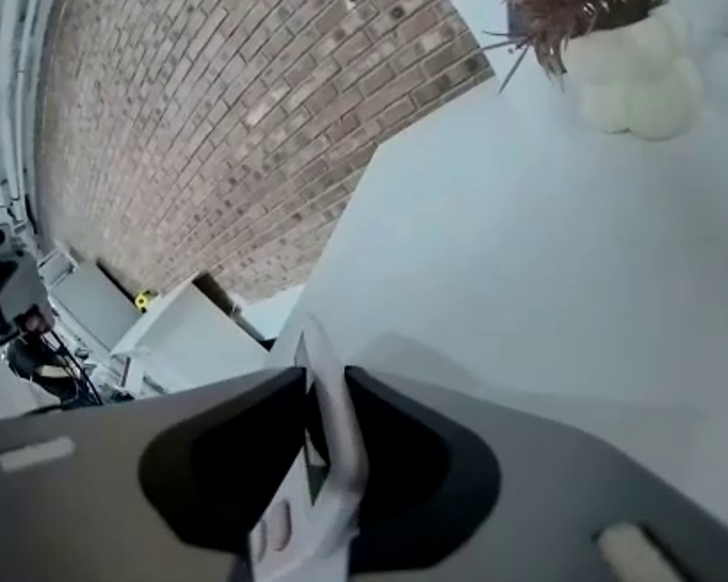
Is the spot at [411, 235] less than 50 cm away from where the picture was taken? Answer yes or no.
Yes.
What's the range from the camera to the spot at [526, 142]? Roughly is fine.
About 24 cm.
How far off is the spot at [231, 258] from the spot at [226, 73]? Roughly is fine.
About 94 cm.
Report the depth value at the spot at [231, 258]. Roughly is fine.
About 135 cm.
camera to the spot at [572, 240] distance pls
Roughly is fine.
About 15 cm.
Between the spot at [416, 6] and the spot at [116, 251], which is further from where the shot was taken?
The spot at [116, 251].
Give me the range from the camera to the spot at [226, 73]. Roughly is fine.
About 67 cm.
